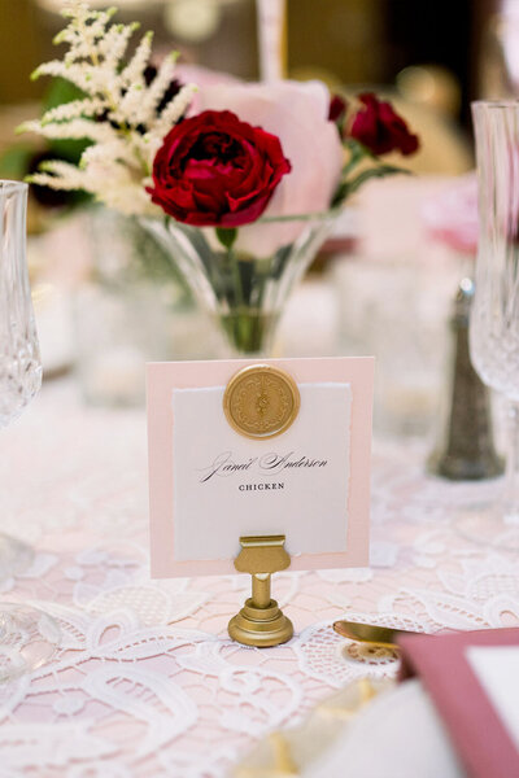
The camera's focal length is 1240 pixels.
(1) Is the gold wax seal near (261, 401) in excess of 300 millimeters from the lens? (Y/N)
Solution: Y
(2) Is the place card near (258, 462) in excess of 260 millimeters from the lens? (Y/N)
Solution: Y
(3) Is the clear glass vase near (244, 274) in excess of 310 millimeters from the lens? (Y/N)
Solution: Y
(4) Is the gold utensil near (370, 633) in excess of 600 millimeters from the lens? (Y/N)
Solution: N
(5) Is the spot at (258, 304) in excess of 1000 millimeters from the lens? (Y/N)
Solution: N
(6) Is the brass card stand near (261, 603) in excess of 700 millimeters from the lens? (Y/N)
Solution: N
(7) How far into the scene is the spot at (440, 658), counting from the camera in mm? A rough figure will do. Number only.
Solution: 352
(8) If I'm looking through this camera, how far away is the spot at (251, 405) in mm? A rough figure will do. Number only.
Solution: 408
